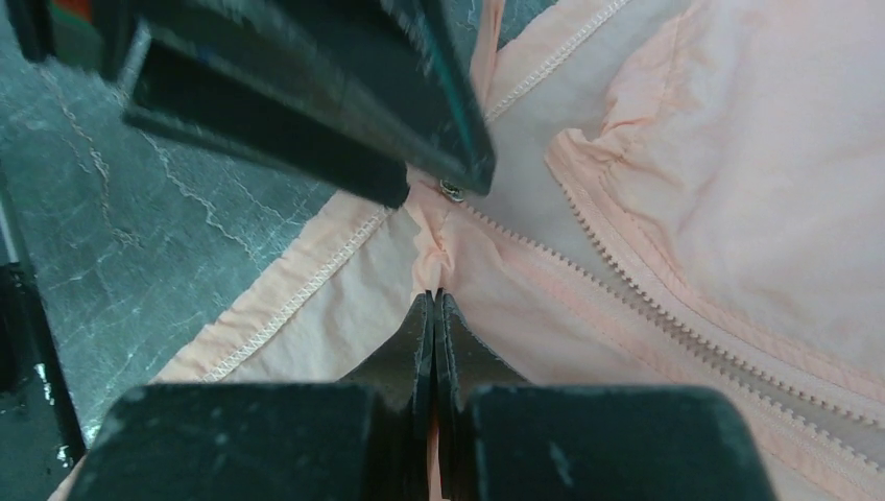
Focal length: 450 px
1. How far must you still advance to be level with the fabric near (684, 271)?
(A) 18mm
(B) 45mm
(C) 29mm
A
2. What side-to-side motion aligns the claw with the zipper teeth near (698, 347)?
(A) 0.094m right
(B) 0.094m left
A
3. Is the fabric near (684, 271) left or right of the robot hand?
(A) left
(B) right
B
